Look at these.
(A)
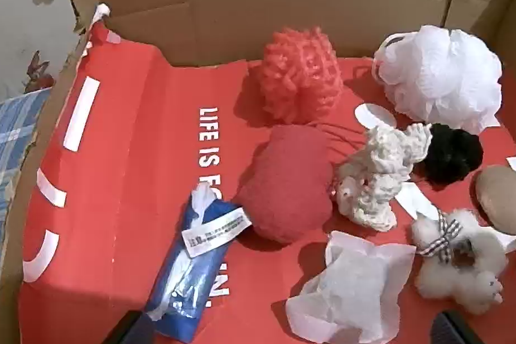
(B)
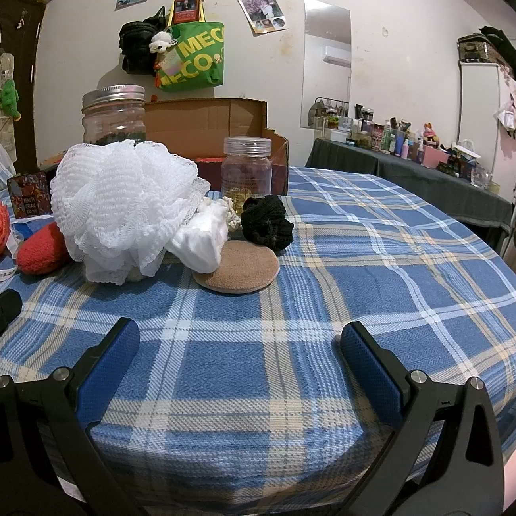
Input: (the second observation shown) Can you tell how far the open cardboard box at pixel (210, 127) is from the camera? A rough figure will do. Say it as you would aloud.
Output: Nineteen inches.
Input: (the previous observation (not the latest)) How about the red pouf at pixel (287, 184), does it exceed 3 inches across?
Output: No.
